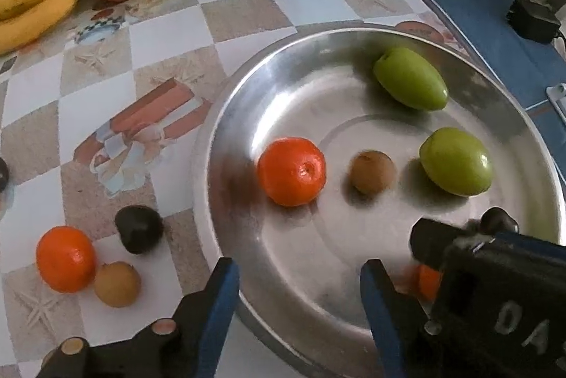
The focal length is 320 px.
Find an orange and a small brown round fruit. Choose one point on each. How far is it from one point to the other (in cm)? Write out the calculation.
Orange: at (292, 165), depth ≈ 16.2 cm
Small brown round fruit: at (373, 170), depth ≈ 17.8 cm
Offset across the image ≈ 4.6 cm
Depth offset = 17.8 - 16.2 = 1.6 cm
Distance = √(offset across the image² + depth offset²) = √(4.6² + 1.6²) = 4.9 cm
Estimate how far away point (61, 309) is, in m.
0.143
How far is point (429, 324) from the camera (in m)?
0.071
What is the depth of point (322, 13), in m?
0.259
